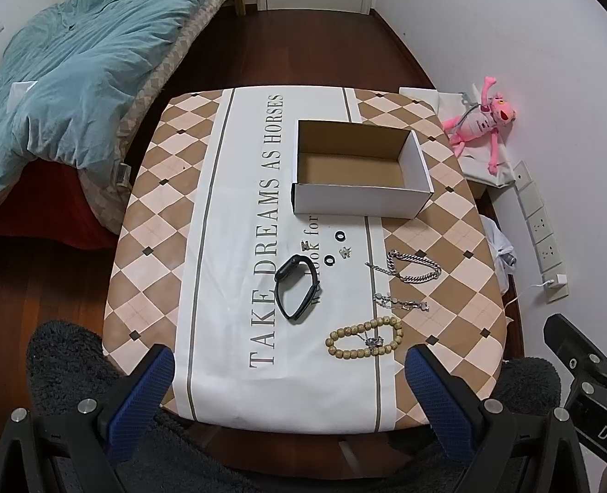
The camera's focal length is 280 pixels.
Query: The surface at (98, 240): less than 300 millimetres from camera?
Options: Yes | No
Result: No
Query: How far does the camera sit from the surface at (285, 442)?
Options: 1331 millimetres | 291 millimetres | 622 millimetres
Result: 622 millimetres
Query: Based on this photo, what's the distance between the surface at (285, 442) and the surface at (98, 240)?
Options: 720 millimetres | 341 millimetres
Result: 720 millimetres
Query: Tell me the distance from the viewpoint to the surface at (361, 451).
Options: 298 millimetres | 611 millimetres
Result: 611 millimetres
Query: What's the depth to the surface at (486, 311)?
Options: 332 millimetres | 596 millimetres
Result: 332 millimetres
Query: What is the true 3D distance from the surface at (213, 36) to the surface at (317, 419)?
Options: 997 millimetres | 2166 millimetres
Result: 2166 millimetres
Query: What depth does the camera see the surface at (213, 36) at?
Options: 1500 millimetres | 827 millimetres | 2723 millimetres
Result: 1500 millimetres
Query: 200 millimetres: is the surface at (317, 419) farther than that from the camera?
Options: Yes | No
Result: Yes
